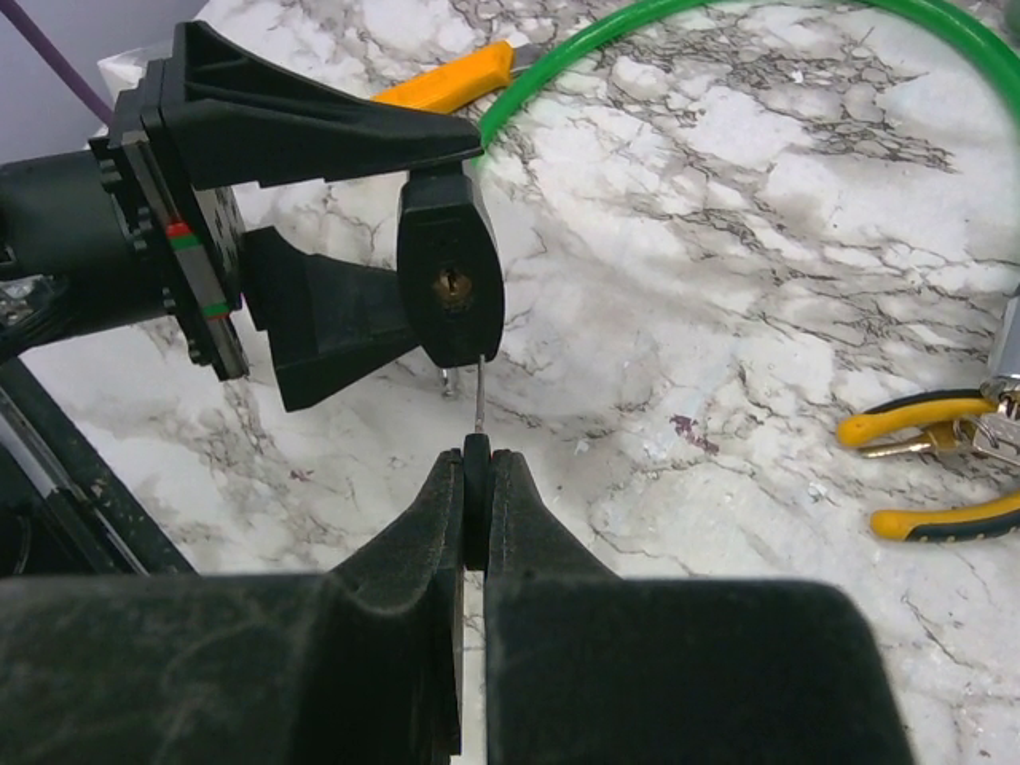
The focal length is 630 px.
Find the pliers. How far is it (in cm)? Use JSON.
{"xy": [958, 421], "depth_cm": 23.6}
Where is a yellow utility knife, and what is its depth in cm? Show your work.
Pixel: (486, 70)
Opposite edges: (452, 62), (469, 102)
Span in pixels = √((469 - 452)² + (102 - 62)²) = 43 px
Actual span ≈ 2.6 cm
Depth = focal length × actual span / span in pixels = 630 × 2.6 / 43 = 38.1 cm
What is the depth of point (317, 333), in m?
0.21
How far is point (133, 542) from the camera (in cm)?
35.8
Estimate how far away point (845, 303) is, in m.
0.28
